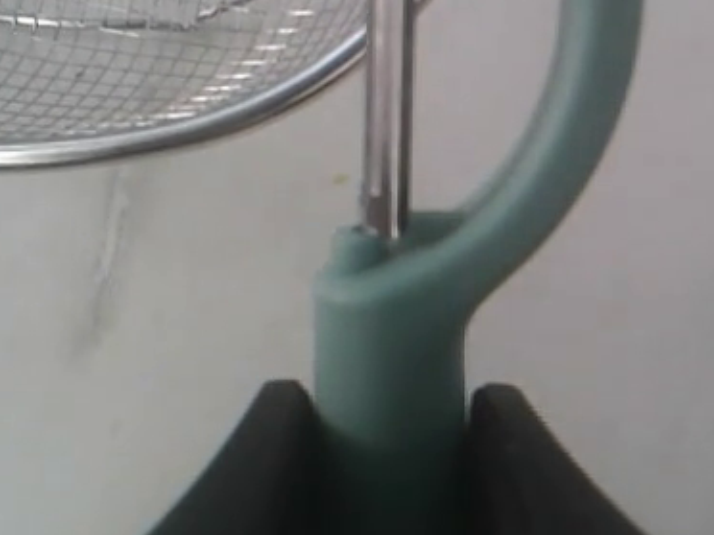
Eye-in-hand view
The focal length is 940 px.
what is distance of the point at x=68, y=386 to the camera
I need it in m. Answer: approximately 0.277 m
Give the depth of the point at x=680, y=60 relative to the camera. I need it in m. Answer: approximately 0.249 m
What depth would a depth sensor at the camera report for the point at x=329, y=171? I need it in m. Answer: approximately 0.264 m
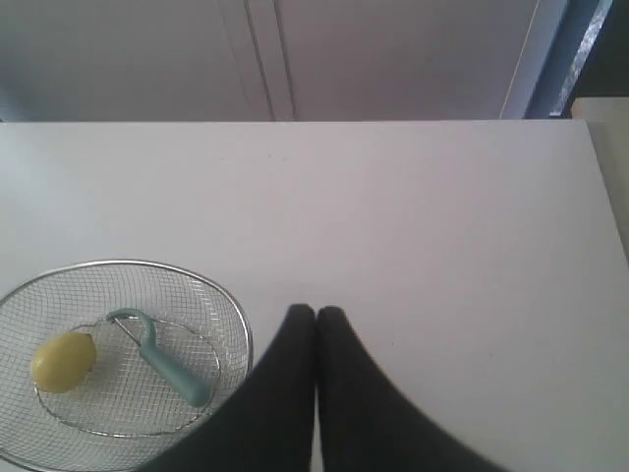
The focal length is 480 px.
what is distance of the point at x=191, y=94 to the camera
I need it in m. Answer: approximately 0.973 m
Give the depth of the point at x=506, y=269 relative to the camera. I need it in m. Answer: approximately 0.563 m
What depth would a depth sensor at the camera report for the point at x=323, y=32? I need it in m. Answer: approximately 0.836 m
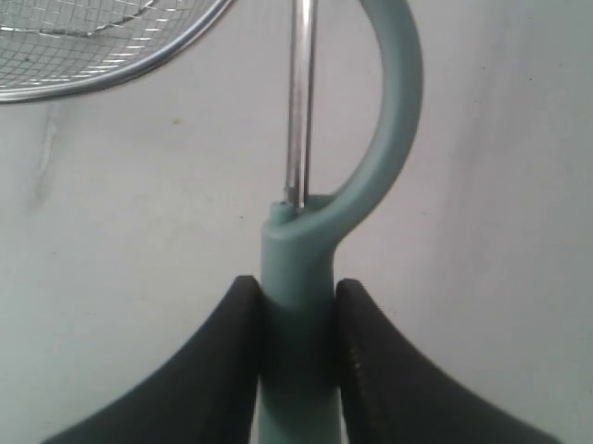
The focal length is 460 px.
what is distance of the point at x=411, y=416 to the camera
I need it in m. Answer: approximately 0.063 m
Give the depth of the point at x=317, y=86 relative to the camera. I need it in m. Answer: approximately 0.249 m
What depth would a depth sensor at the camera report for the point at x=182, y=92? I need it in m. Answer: approximately 0.245 m
